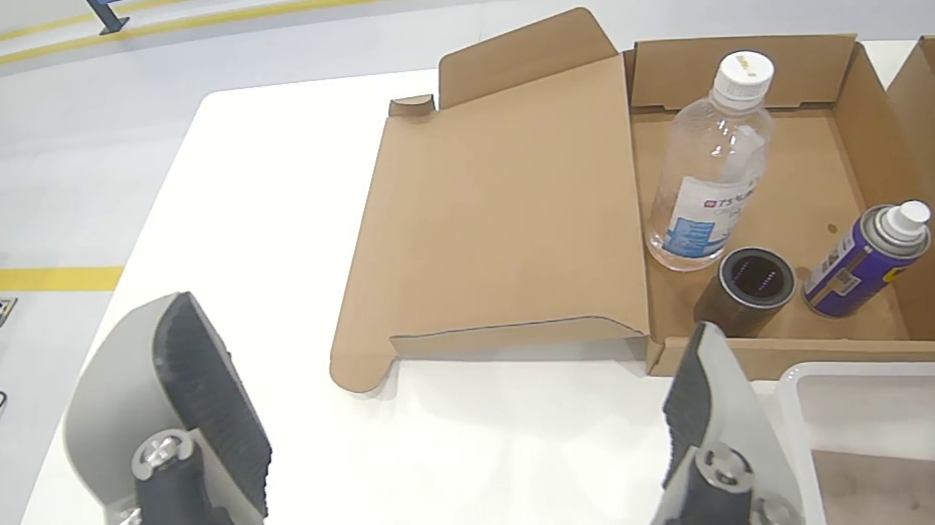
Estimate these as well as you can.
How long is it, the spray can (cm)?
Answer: Looks like 11.0 centimeters.
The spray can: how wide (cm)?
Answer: Just about 4.4 centimeters.
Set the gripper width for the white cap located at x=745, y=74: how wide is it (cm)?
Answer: About 2.9 centimeters across.
